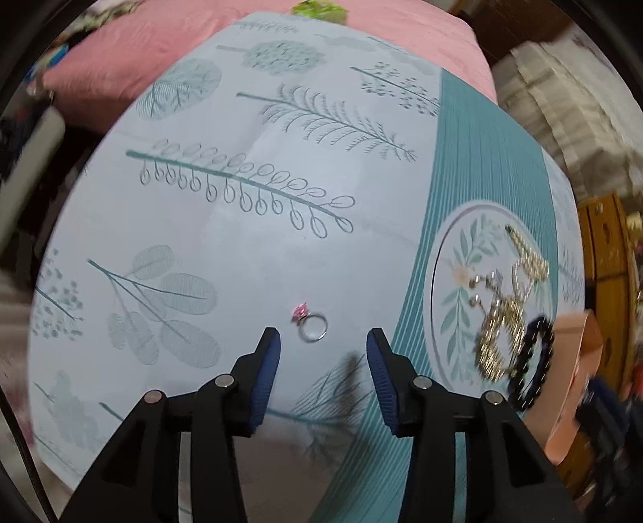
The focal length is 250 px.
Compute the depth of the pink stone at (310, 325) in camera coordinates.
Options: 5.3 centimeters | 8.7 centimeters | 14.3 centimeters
14.3 centimeters
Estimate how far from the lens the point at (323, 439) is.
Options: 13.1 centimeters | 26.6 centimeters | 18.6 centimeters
13.1 centimeters
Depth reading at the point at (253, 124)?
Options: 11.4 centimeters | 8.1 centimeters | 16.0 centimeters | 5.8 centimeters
16.0 centimeters
